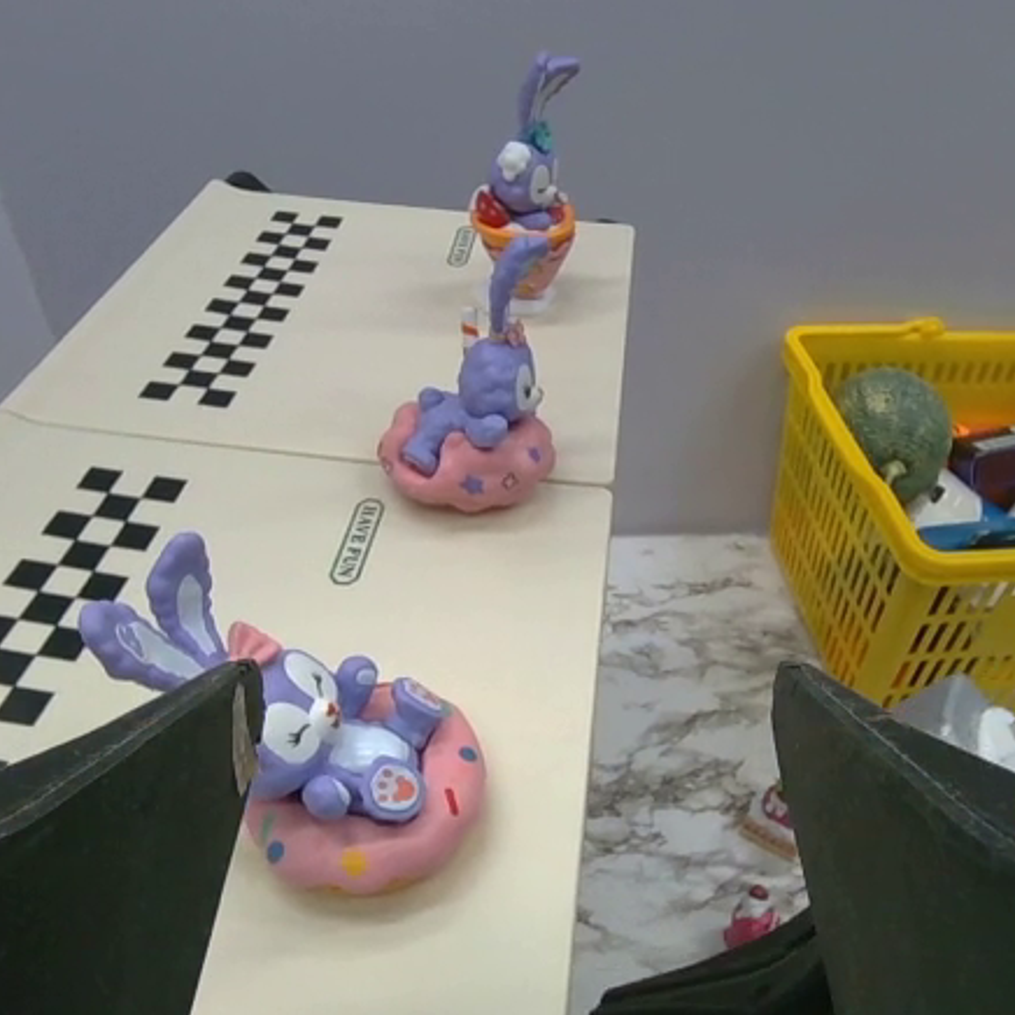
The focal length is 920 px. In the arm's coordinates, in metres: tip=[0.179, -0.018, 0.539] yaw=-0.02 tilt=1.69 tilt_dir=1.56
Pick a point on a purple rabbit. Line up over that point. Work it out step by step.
Purple rabbit: at (348, 762)
Where the gripper would land: (497, 952)
Gap right in the image: about -0.040 m
Gap up in the image: about 0.035 m
Image right, in the arm's axes = (cos(yaw), sin(yaw)) = (cos(-0.02), sin(-0.02)) = (1.000, -0.020)
Image up, in the arm's axes = (-sin(yaw), cos(yaw)) = (0.020, 1.000)
Move = gap right * image right + gap up * image up = -0.040 * (1.000, -0.020) + 0.035 * (0.020, 1.000) = (-0.039, 0.036) m
New position = tip + move = (0.179, -0.018) + (-0.039, 0.036) = (0.140, 0.018) m
Length of the move = sqrt((-0.039)^2 + 0.036^2) = 0.053 m
Lined up before moving (within 0.02 m)? 0.053 >= 0.02, so no
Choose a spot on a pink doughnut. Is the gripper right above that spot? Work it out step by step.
Pink doughnut: at (352, 855)
Where the gripper would land: (497, 952)
Gap right in the image: about -0.036 m
Gap up in the image: about 0.016 m
Image right, in the arm's axes = (cos(yaw), sin(yaw)) = (cos(-0.02), sin(-0.02)) = (1.000, -0.020)
Image up, in the arm's axes = (-sin(yaw), cos(yaw)) = (0.020, 1.000)
Move = gap right * image right + gap up * image up = -0.036 * (1.000, -0.020) + 0.016 * (0.020, 1.000) = (-0.036, 0.017) m
New position = tip + move = (0.179, -0.018) + (-0.036, 0.017) = (0.143, -0.001) m
Length of the move = sqrt((-0.036)^2 + 0.017^2) = 0.040 m
Lined up (within 0.02 m)? 0.040 >= 0.02, so no
